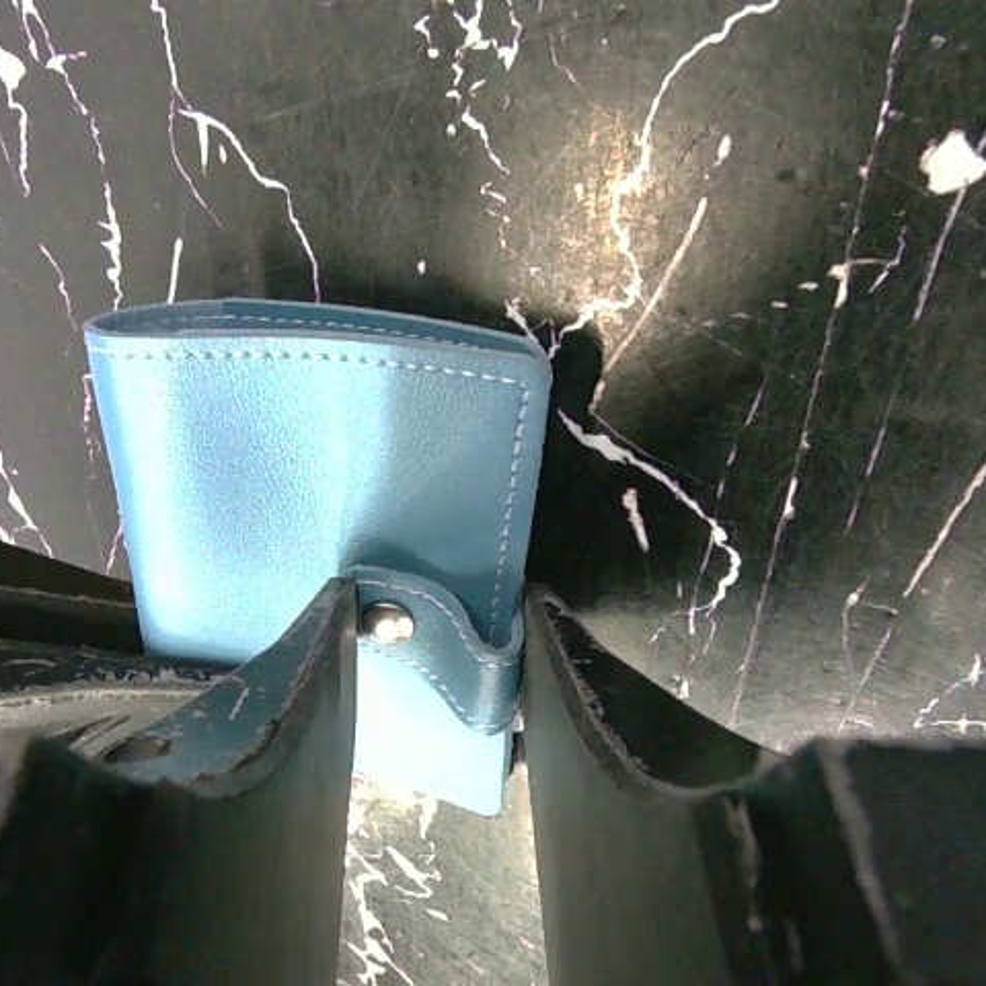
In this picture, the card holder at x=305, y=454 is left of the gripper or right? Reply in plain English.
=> In the photo, the card holder at x=305, y=454 is found to the left of the gripper.
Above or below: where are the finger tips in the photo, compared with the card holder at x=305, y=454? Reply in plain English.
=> In the photo, the finger tips are below the card holder at x=305, y=454.
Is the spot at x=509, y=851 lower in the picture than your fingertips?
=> Yes.
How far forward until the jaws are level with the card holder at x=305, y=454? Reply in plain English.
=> The along-axis distance from the fingertips to the card holder at x=305, y=454 works out to 1 centimetre.
